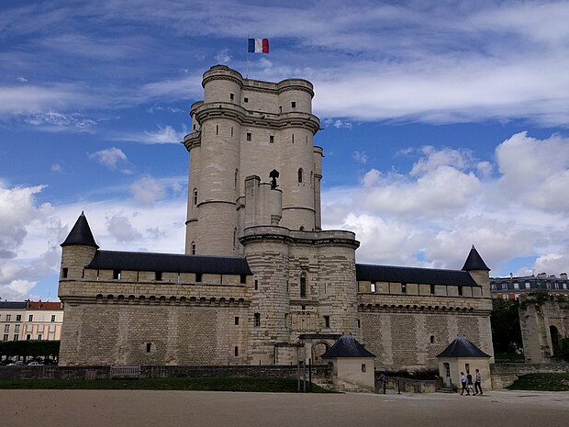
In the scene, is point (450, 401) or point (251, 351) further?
point (251, 351)

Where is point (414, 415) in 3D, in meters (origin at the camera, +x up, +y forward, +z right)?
(-6.27, 17.50, 4.03)

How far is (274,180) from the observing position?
45487 mm

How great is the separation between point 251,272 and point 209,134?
13.1 meters

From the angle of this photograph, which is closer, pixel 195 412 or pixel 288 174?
pixel 195 412

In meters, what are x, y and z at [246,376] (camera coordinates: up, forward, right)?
(-8.34, 28.70, -1.97)

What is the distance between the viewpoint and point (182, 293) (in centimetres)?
3520

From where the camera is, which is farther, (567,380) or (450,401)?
(567,380)

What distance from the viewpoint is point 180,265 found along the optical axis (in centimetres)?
3604

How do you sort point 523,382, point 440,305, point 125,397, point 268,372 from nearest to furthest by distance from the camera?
point 125,397 < point 268,372 < point 523,382 < point 440,305

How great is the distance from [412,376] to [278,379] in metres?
14.8

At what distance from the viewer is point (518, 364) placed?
35632 mm

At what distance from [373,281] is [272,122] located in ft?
51.4

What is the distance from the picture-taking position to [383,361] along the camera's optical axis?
1557 inches

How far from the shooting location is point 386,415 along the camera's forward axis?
56.8 feet

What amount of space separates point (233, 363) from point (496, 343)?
126ft

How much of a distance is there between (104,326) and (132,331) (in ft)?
5.66

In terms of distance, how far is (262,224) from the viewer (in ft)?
129

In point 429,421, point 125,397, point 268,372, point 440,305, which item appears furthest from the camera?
point 440,305

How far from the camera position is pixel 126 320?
3424 cm

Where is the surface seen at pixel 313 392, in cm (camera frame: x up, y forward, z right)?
(-853, 2672, 137)

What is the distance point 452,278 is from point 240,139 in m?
20.1

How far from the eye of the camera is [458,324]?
1681 inches
